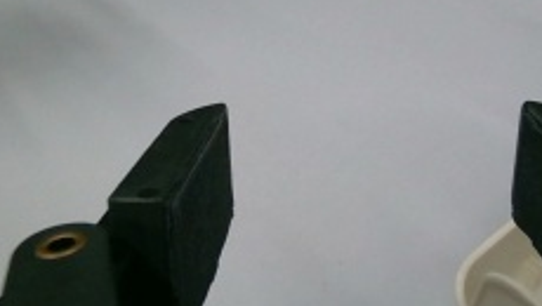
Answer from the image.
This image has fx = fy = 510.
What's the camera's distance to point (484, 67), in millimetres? 355 millimetres.
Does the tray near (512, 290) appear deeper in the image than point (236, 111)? No.
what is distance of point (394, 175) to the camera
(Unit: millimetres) 293 millimetres.
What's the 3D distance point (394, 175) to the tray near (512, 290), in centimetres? 15.6 centimetres.
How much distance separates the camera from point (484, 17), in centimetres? 40.1 centimetres.
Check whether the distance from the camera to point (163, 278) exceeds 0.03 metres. Yes.
